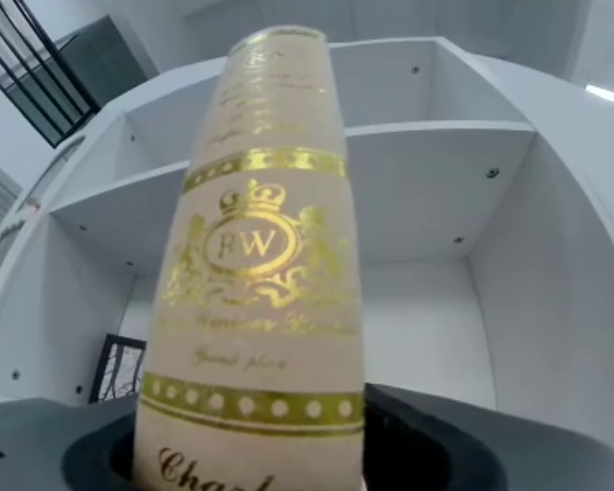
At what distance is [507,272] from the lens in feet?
0.893

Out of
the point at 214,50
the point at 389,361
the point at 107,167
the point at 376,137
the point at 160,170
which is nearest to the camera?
the point at 376,137

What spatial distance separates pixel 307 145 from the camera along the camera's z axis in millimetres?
61

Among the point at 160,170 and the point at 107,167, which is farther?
the point at 107,167

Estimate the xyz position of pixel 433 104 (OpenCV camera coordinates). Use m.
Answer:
(0.256, -0.280, 0.445)

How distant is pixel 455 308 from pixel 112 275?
0.635 m

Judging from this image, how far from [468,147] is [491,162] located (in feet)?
0.124

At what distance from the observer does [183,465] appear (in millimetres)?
34

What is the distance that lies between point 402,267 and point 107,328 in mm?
572

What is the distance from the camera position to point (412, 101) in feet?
1.526

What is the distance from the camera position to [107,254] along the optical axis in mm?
407

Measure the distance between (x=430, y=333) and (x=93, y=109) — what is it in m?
3.301

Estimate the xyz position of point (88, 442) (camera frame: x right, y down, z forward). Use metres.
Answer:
(-0.043, 0.039, 0.029)

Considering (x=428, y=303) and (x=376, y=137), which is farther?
(x=428, y=303)

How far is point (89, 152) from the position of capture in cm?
38.5

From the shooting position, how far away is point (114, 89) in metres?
3.033

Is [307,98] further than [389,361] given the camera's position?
No

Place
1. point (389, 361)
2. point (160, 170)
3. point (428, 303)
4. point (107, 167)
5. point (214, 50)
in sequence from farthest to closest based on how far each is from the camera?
point (214, 50)
point (107, 167)
point (428, 303)
point (389, 361)
point (160, 170)

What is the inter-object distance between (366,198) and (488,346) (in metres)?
0.277

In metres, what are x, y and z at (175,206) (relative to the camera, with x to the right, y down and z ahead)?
(-0.177, -0.055, 0.308)

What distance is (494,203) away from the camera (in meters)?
0.282

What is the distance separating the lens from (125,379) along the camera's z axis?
33.3 centimetres

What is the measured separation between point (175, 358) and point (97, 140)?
606mm
